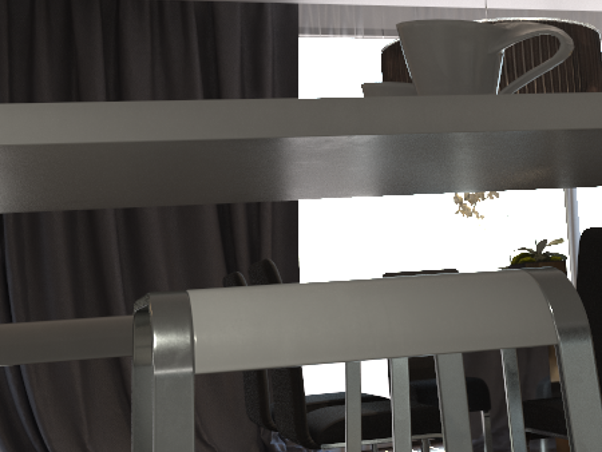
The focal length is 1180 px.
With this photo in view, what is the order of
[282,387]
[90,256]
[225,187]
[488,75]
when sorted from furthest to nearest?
[90,256], [282,387], [225,187], [488,75]

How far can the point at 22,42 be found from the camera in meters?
6.33

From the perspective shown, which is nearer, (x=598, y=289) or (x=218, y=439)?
(x=598, y=289)

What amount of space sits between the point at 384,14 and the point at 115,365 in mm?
2623

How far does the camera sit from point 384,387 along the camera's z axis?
268 inches

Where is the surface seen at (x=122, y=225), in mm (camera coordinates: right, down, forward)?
(-943, -4, 6388)

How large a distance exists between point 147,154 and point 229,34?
5.35 metres

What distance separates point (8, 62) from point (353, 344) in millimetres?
5630

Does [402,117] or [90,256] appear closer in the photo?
[402,117]

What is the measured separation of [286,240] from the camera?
6.64 metres

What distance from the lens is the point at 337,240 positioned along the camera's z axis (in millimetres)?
6883

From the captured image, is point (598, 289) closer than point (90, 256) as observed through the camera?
Yes

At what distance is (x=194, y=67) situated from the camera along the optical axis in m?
6.47

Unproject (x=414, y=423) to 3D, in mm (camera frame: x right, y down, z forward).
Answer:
(337, 587, 3488)

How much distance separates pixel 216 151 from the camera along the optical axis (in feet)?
4.24

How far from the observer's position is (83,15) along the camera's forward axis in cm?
634

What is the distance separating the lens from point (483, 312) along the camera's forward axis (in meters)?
0.92

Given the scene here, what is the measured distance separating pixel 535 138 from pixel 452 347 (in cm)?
49

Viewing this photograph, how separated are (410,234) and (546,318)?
6091mm

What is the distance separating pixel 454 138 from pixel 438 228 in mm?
5771

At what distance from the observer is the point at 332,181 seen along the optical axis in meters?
1.63

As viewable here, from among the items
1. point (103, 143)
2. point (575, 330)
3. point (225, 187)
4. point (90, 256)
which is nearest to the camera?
point (575, 330)

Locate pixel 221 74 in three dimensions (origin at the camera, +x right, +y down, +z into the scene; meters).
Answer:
(-0.43, -0.83, 6.52)
